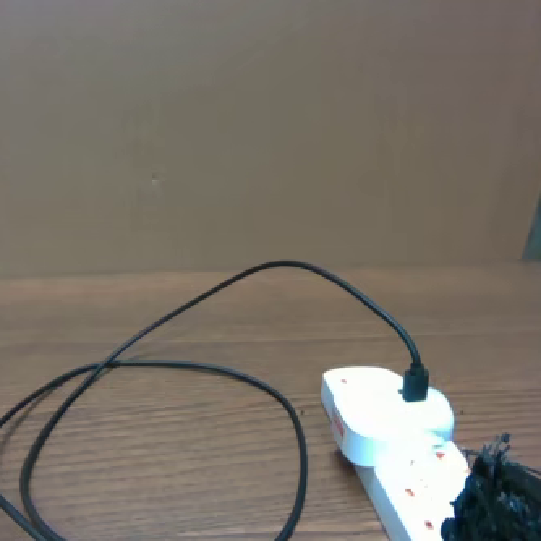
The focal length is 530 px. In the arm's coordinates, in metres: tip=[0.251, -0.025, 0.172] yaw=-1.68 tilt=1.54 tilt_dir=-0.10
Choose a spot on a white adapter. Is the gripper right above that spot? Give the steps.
White adapter: pixel (391, 431)
Going straight down, the gripper lands: below the image
Error right in the image ≈ 0.104 m
Error up in the image ≈ 0.170 m
Image right, in the arm's axes = (cos(yaw), sin(yaw)) = (cos(-1.68), sin(-1.68)) = (-0.109, -0.994)
Image up, in the arm's axes = (-sin(yaw), cos(yaw)) = (0.994, -0.109)
Move = error right * image right + error up * image up = 0.104 * (-0.109, -0.994) + 0.170 * (0.994, -0.109) = (0.158, -0.122) m
Target = tip + move = (0.251, -0.025) + (0.158, -0.122) = (0.409, -0.147) m
Distance to move = sqrt(0.158^2 + (-0.122)^2) = 0.200 m
Lined up (within 0.02 m)? 0.200 >= 0.02, so no
